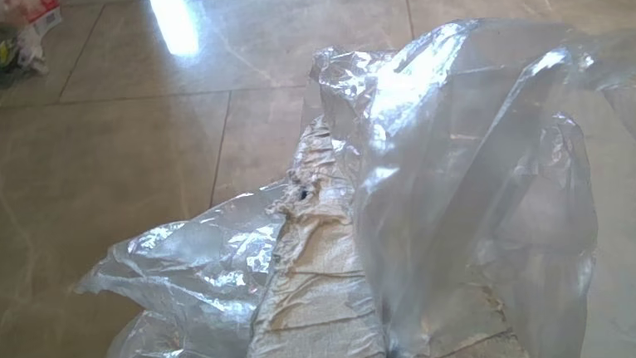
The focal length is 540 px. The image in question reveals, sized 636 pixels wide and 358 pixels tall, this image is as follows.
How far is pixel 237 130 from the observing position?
1.090 metres

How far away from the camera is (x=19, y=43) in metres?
1.259

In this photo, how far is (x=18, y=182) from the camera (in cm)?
106.2

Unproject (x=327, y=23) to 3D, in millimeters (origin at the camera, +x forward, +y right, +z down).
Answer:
(1299, 22, -380)

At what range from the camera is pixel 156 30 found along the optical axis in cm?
135.3

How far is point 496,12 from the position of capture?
4.131ft

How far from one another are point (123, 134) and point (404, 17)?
27.72 inches

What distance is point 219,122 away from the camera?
1.110 m

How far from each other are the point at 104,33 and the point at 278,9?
0.458 m

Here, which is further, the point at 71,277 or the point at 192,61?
the point at 192,61

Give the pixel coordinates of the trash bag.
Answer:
(511, 191)

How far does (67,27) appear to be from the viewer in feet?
4.618

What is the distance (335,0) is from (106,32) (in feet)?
1.960

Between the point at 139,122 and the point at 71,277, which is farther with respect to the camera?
the point at 139,122

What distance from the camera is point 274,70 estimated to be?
47.27 inches

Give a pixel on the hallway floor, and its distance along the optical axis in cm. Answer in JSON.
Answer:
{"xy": [31, 207], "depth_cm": 101.7}

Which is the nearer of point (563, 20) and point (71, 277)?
point (71, 277)

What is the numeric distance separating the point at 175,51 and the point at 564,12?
0.923m

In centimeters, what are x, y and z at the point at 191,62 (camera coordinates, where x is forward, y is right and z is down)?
(125.1, -29.9, -27.4)
